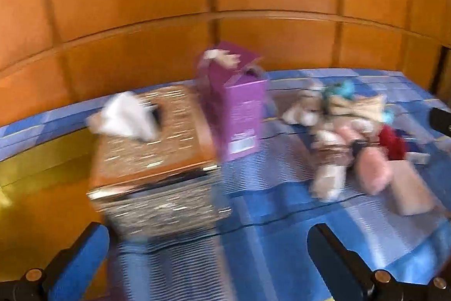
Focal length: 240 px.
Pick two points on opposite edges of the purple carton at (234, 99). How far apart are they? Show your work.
Physical span ~ 16.5 cm
Edge pixels: (221, 42), (248, 154)
Span in pixels = sqrt((248 - 221)**2 + (154 - 42)**2) = 115 px
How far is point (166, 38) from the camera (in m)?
0.513
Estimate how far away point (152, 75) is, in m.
0.567
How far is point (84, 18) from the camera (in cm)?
43.1
